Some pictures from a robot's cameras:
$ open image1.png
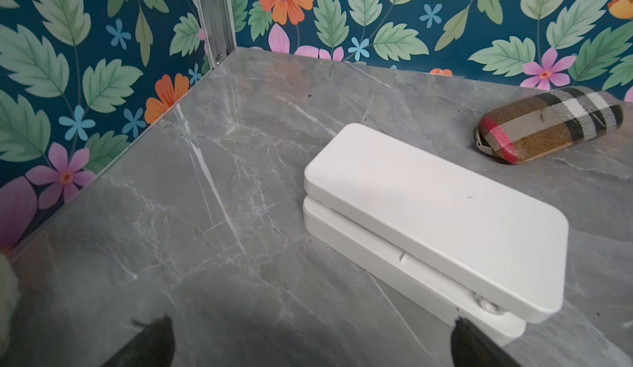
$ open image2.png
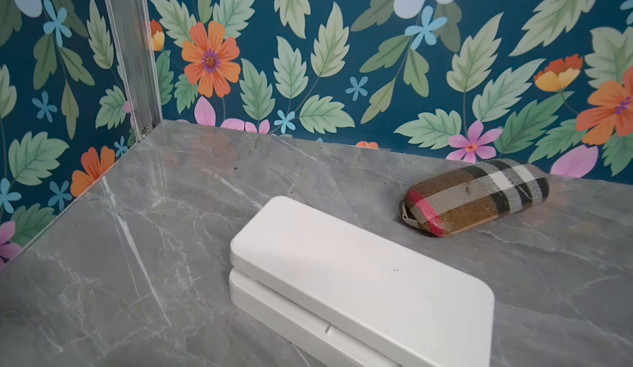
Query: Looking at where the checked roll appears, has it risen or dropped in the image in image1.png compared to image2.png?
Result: risen
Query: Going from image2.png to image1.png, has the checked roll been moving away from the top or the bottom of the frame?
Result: the bottom
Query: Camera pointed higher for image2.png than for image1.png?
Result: yes
